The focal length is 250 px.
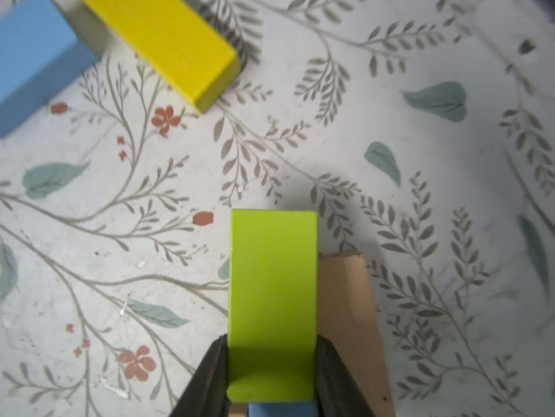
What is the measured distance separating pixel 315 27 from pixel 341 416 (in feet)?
0.472

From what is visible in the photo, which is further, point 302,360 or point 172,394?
point 172,394

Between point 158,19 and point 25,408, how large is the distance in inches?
6.82

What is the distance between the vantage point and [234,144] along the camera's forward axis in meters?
0.121

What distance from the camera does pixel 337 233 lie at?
4.74 inches

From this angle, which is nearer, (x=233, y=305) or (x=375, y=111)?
(x=233, y=305)

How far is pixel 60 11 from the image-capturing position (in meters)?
0.110

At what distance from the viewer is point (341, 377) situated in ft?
0.237

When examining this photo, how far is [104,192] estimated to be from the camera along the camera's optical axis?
0.389 feet

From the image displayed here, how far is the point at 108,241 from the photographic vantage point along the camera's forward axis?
118 mm

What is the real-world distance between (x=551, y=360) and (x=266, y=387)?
0.450 feet

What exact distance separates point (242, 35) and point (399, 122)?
0.086m

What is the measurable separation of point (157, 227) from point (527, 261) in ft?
0.577

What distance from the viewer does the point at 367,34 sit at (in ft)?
0.409

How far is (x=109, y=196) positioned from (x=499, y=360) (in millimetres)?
196

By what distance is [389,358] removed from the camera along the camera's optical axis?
0.119 meters

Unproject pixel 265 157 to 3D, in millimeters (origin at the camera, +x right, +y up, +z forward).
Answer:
(-6, 23, 121)

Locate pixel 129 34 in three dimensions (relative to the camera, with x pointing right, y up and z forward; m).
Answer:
(-0.063, 0.070, 0.108)

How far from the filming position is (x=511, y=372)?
119mm

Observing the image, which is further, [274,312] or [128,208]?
[128,208]

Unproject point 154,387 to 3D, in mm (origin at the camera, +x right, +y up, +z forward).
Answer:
(-57, -77, 116)
